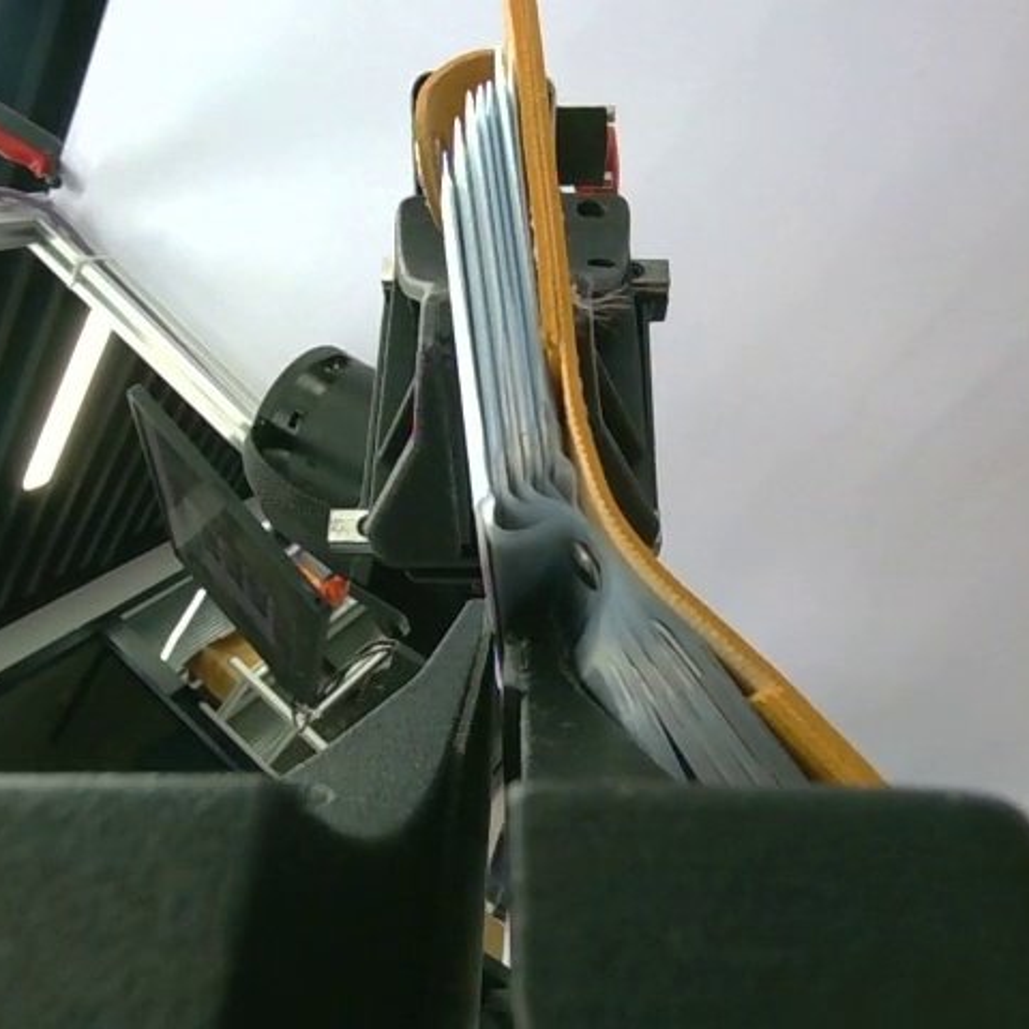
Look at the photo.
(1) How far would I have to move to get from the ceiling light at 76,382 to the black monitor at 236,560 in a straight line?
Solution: 287.3cm.
